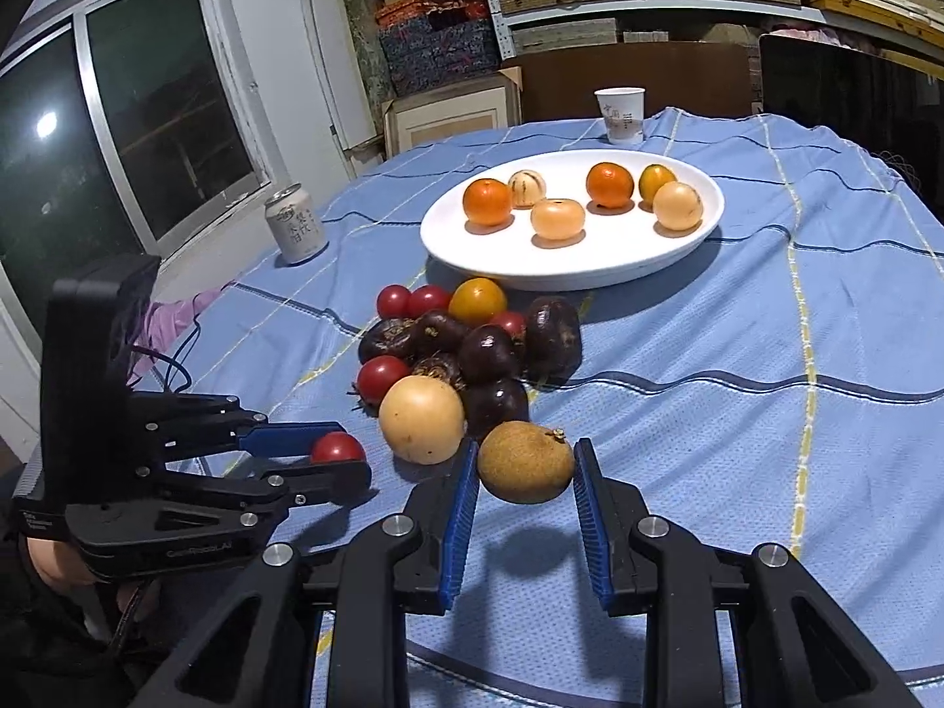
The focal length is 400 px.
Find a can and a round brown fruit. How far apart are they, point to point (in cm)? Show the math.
Can: at (300, 234), depth ≈ 42.2 cm
Round brown fruit: at (558, 219), depth ≈ 30.2 cm
Offset across the image ≈ 30.2 cm
Depth offset = 42.2 − 30.2 = 12.0 cm
Distance = √(offset across the image² + depth offset²) = √(30.2² + 12.0²) = 32.5 cm
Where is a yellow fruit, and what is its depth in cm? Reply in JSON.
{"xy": [478, 299], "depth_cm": 24.2}
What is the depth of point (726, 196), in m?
0.354
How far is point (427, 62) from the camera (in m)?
1.402
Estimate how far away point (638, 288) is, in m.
0.267
